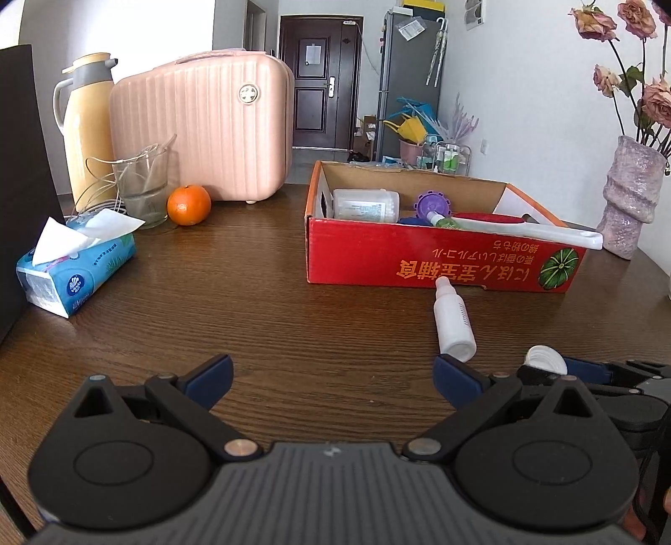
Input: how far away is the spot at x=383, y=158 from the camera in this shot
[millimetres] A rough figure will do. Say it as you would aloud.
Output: Two thousand seven hundred eighty-nine millimetres.
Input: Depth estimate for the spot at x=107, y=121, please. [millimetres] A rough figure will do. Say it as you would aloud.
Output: Three hundred ninety-one millimetres.
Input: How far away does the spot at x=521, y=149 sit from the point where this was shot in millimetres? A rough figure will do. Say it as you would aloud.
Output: One thousand one hundred eighty-one millimetres.
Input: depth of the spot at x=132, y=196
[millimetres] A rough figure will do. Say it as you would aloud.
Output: Three hundred seventy millimetres.
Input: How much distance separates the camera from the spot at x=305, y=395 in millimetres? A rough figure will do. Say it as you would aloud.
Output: Two hundred millimetres.
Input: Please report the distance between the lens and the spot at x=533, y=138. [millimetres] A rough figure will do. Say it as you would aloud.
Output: One thousand seventy-one millimetres.
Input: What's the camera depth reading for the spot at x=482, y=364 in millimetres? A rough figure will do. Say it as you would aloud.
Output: Two hundred twenty-seven millimetres.
